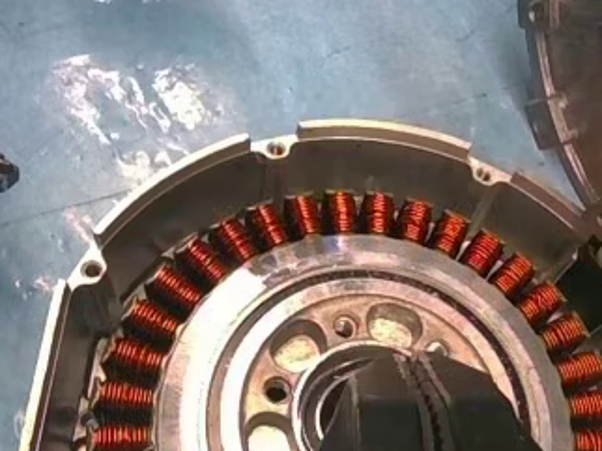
- deeper object, the point at x=150, y=131 vs the point at x=451, y=158: the point at x=150, y=131
- the point at x=468, y=264 camera range: 11.9 cm
- viewer distance to the point at x=232, y=120: 16.0 cm
- the point at x=187, y=242 distance from the point at x=451, y=158: 4.5 cm
